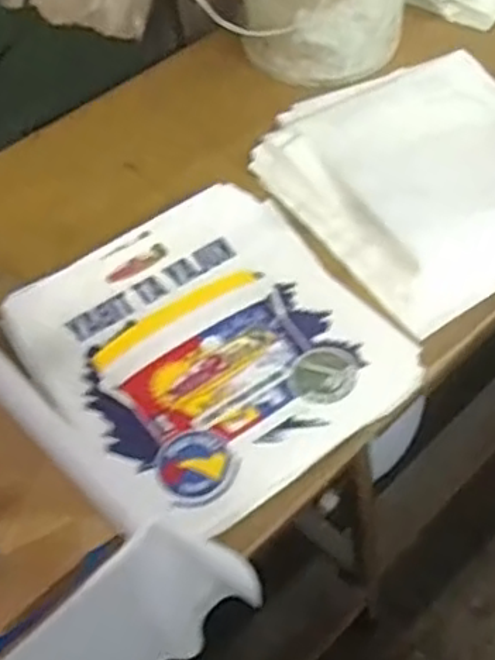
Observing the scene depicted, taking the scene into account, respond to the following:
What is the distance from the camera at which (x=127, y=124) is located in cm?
121.3

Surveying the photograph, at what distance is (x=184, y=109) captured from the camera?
48.24 inches

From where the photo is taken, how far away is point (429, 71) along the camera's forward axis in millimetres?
1162

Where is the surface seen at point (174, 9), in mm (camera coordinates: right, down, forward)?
(-125, -548, 1342)

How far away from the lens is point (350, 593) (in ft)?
4.055

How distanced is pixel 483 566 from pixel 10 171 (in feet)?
3.613

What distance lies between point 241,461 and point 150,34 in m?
0.843

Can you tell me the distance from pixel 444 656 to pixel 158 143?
1042 mm

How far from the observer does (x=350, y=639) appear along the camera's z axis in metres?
1.459

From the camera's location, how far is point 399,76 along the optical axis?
1155 mm

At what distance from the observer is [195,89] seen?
4.088ft

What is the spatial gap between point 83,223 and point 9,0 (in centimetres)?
33.8

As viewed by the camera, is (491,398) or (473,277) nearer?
(473,277)

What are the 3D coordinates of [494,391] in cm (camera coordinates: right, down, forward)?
(54.2, 13.5, 170.4)

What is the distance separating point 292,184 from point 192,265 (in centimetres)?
19.5

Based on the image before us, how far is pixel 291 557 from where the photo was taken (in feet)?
5.021

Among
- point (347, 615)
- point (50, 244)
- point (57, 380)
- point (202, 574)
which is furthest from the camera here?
point (347, 615)

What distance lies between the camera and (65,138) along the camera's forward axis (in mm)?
1200

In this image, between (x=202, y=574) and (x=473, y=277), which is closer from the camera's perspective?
(x=202, y=574)

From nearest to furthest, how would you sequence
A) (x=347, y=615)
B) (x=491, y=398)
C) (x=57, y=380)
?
(x=57, y=380) → (x=347, y=615) → (x=491, y=398)

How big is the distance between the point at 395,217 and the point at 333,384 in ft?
0.928

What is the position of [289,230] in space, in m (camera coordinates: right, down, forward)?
(0.056, -0.131, 1.032)

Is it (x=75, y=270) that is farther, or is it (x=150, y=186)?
(x=150, y=186)
